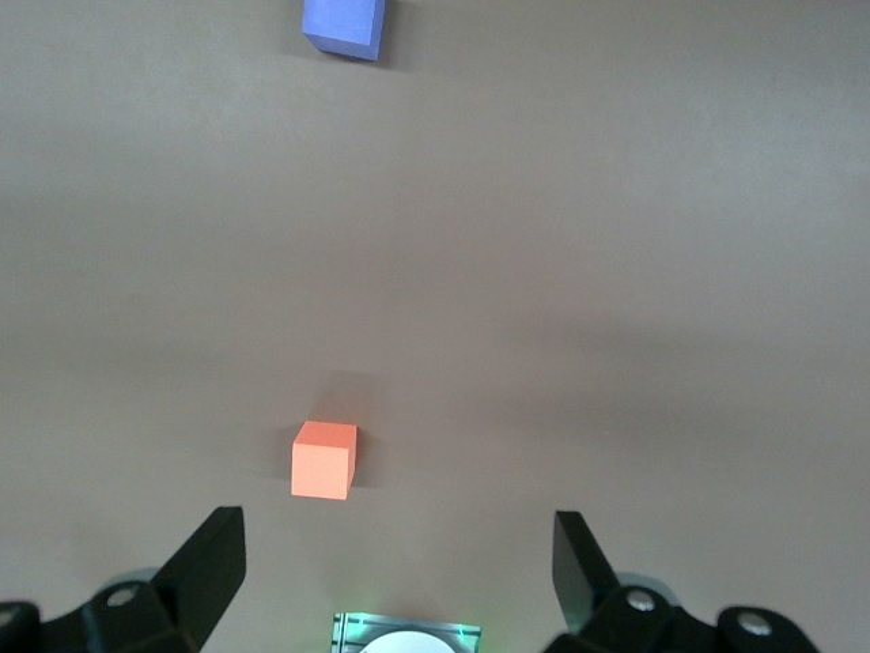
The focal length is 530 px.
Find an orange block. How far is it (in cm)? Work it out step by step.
Location: (324, 445)
Opposite edges: (319, 497), (326, 423)
Size in pixels = sqrt((326 - 319)**2 + (497 - 423)**2) = 74 px
Real size ~ 8.1 cm
Depth = focal length * real size / size in pixels = 530 * 8.1 / 74 = 58.0 cm
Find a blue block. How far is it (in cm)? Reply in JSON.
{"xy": [340, 26], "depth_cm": 45.0}
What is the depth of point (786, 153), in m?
0.538
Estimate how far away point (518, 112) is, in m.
0.527
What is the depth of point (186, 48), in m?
0.509
